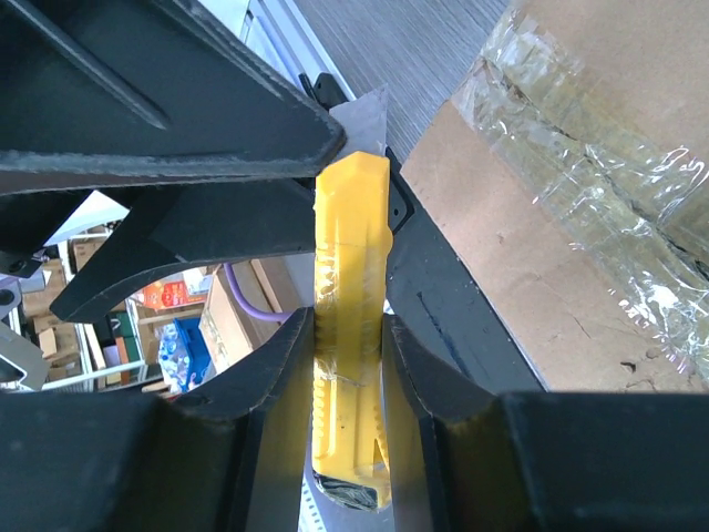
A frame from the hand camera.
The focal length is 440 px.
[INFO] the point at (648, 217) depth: 16.2 centimetres.
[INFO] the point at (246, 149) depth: 9.1 centimetres.
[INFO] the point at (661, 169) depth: 15.6 centimetres.
